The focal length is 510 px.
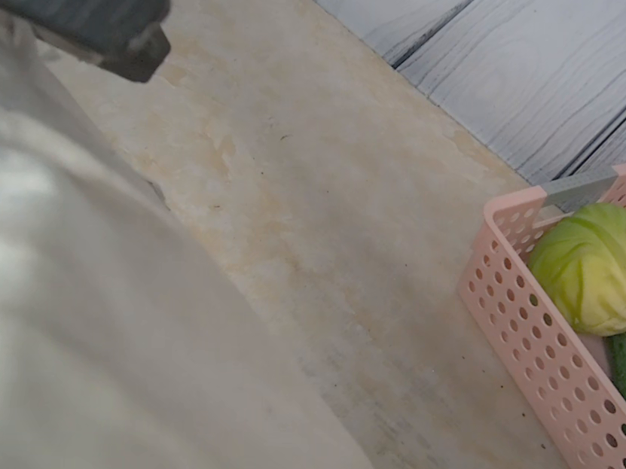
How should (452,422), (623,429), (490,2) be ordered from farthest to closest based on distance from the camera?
(490,2), (452,422), (623,429)

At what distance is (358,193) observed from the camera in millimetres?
442

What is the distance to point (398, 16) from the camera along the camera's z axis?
0.578 meters

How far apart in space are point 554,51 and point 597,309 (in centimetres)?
25.0

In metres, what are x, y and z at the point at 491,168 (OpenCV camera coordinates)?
(0.177, -0.059, 0.495)

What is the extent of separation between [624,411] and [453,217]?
0.208m

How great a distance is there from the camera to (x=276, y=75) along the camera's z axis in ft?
1.734

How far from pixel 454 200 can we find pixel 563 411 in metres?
0.200

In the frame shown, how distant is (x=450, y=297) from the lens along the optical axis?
38.9 centimetres

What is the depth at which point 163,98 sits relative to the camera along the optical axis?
0.476 metres

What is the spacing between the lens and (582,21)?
1.462 feet

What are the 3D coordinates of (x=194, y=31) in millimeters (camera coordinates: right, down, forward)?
(-124, -199, 553)

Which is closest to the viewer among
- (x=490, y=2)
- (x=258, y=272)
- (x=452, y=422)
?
(x=452, y=422)

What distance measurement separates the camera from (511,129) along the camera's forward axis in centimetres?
51.2

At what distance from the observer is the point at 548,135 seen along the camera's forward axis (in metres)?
0.487

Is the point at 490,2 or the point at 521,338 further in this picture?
the point at 490,2

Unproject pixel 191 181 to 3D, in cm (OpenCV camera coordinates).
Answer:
(-9.8, -3.9, 42.0)

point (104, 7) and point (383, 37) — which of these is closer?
point (104, 7)

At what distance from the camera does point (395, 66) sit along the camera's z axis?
1.959 feet

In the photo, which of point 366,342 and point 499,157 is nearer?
point 366,342

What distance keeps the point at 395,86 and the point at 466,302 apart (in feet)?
0.848

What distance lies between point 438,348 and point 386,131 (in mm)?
223

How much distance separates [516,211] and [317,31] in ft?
1.131
